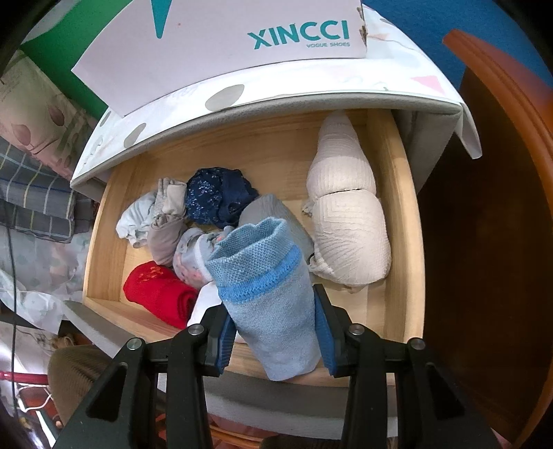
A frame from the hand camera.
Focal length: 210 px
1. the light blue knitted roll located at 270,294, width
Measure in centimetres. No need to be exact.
4 cm.
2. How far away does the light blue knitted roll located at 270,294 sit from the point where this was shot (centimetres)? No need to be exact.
8 cm.
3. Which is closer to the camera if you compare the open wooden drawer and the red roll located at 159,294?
The open wooden drawer.
